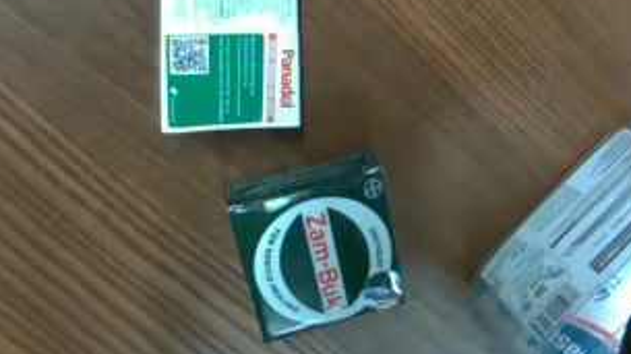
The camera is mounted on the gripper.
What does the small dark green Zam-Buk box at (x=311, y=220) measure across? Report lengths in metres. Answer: Around 0.060 m.
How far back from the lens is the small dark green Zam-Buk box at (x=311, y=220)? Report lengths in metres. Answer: Around 0.258 m.
